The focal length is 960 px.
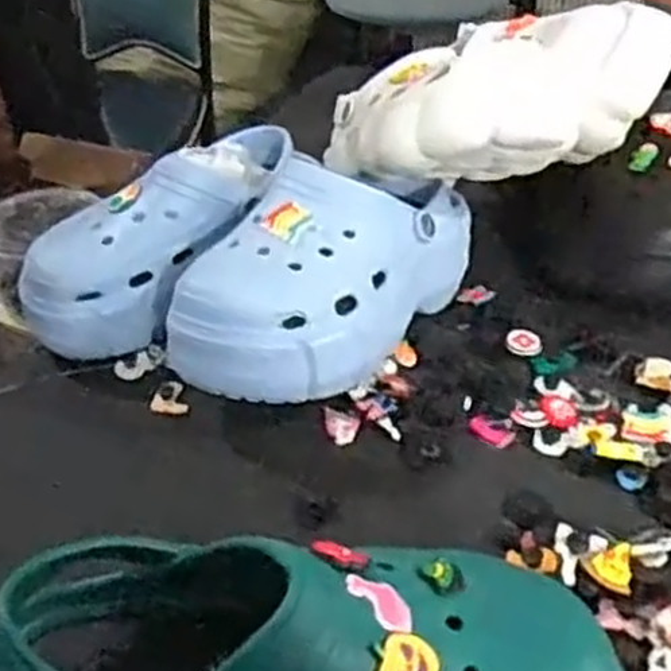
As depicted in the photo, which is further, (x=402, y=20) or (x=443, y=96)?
(x=402, y=20)

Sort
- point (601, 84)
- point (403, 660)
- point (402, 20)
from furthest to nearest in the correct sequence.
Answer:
point (402, 20), point (601, 84), point (403, 660)

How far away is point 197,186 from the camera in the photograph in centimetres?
66.9

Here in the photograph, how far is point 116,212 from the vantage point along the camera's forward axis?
665 millimetres

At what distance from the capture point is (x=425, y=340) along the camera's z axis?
67.8cm

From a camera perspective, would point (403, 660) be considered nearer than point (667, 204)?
Yes

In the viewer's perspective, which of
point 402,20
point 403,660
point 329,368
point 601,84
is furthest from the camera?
point 402,20

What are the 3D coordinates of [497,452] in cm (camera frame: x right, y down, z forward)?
(9.6, 6.8, 59.8)

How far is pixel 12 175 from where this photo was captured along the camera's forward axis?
3.893 feet

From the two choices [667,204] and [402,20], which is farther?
[402,20]

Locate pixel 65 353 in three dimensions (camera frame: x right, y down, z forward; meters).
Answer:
(-0.186, 0.013, 0.655)

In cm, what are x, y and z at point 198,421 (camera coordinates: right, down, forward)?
(-9.0, 5.5, 63.2)

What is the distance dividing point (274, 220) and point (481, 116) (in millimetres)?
146

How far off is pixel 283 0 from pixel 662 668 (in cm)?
217.0

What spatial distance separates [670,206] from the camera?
67.4 cm

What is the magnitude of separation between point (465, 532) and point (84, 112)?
107.7 centimetres

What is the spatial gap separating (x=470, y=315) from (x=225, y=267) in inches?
7.80

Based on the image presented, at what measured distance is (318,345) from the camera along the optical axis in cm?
57.3

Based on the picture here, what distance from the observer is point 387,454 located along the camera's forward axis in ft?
1.963

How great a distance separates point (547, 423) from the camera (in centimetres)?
60.9

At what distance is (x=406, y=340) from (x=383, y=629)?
0.311 m

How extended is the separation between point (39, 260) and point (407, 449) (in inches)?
11.10

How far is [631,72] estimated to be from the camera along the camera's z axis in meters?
0.663
